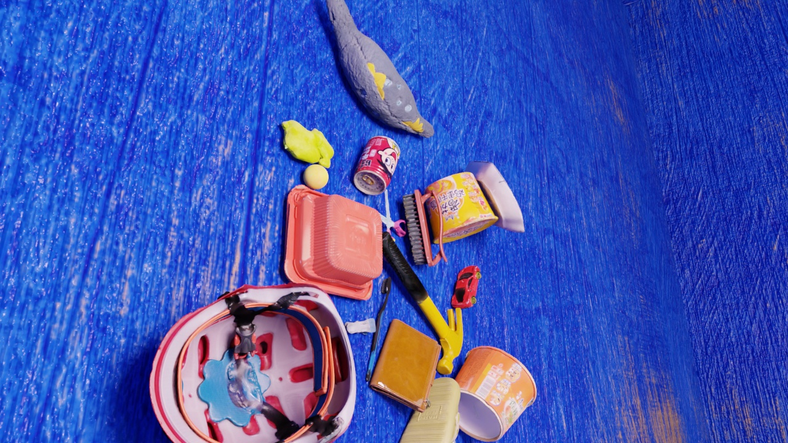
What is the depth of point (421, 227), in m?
1.046
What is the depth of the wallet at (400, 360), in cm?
96.0
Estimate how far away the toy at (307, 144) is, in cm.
92.4
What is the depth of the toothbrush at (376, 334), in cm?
96.2
